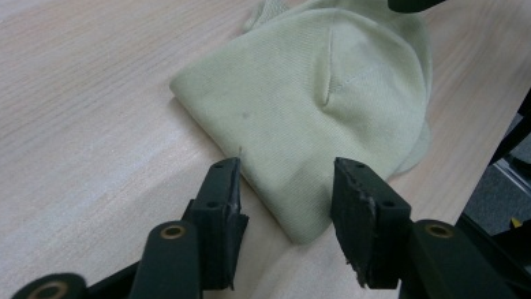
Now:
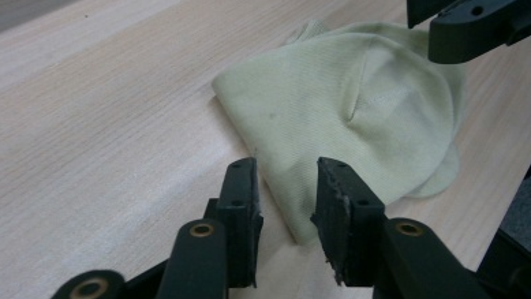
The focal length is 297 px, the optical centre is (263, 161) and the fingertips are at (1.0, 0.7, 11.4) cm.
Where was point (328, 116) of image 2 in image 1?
[303, 104]
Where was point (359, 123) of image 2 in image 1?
[336, 107]
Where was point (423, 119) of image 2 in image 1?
[398, 94]
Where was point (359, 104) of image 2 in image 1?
[333, 87]
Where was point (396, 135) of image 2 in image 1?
[374, 115]
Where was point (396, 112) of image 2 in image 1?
[371, 91]
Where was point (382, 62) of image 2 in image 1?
[349, 37]
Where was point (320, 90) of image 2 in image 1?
[290, 78]
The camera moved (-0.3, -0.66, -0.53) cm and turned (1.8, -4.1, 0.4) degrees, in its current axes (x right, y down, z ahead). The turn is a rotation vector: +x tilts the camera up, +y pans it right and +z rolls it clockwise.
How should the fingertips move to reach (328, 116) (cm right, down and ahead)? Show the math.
In image 1: (303, 104)
Lens distortion: small
Corrected for the turn = (303, 104) rotated by (-1.8, 4.1, -0.4) degrees = (324, 113)
Parallax in x = 324 − 328 = -4 px, too small to triangulate
Depth by eye ≈ 11.2 cm
Right of the camera = (x − centre x) × depth / focal length = (328 − 263) × 11.2 / 297 = 2.5 cm
Down from the camera = (y − centre y) × depth / focal length = (116 − 161) × 11.2 / 297 = -1.7 cm
From the fingertips = (right, down, depth) − fingertips = (2.5, -1.7, 11.2) − (1.0, 0.7, 11.4) = (1.5, -2.4, -0.2) cm
Between the fingers? no
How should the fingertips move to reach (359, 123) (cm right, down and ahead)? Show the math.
In image 1: (336, 107)
Lens distortion: small
Corrected for the turn = (336, 107) rotated by (-1.8, 4.1, -0.4) degrees = (358, 115)
Parallax in y = 115 − 123 = -8 px, too small to triangulate
Depth by eye ≈ 11.3 cm
Right of the camera = (x − centre x) × depth / focal length = (359 − 263) × 11.3 / 297 = 3.7 cm
Down from the camera = (y − centre y) × depth / focal length = (123 − 161) × 11.3 / 297 = -1.4 cm
From the fingertips = (right, down, depth) − fingertips = (3.7, -1.4, 11.3) − (1.0, 0.7, 11.4) = (2.7, -2.1, -0.1) cm
Between the fingers? no
